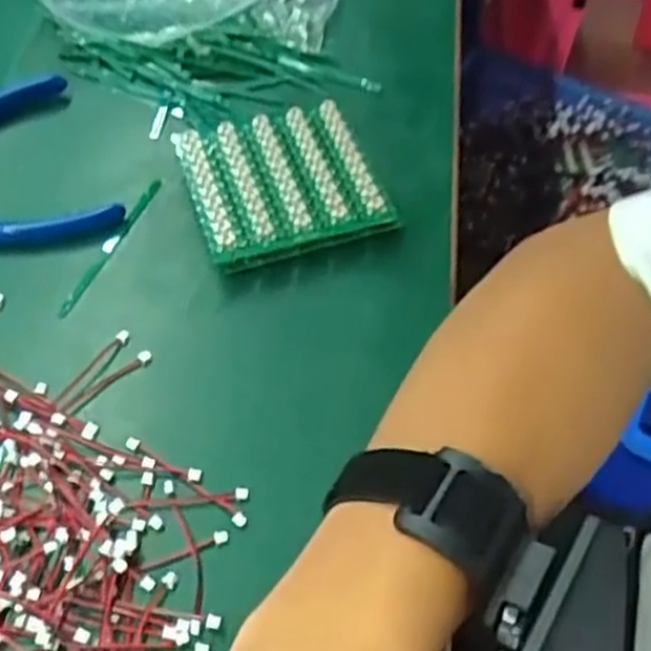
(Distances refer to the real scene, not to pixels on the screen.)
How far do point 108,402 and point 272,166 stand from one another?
13.8 centimetres

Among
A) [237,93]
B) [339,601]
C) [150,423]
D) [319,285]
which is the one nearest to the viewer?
[339,601]

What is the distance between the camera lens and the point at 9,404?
0.33 meters

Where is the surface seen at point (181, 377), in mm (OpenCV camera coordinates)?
(-61, 22, 343)

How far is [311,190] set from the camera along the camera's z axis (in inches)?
15.11

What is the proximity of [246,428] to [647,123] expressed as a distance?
33.20 inches

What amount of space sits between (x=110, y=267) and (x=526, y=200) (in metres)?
0.62

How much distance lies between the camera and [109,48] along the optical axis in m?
0.45

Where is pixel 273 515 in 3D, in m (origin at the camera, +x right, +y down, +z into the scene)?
(-0.020, 0.072, 0.313)

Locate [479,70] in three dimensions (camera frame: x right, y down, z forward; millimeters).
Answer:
(192, -319, 1003)

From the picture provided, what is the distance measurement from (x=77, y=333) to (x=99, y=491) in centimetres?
7.6

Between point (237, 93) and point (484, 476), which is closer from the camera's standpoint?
point (484, 476)

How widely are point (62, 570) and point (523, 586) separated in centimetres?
16.1

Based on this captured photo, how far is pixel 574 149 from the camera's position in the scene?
918 millimetres

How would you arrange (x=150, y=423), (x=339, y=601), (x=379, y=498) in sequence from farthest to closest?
(x=150, y=423) > (x=379, y=498) > (x=339, y=601)

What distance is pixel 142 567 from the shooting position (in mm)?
300

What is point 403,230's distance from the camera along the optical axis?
15.33 inches

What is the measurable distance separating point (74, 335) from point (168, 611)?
0.13m

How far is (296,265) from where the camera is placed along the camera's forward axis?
369 mm

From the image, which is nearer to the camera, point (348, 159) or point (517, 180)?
point (348, 159)

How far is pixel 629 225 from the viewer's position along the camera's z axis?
320 mm

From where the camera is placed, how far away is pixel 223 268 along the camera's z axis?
14.35 inches

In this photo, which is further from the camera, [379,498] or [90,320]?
[90,320]
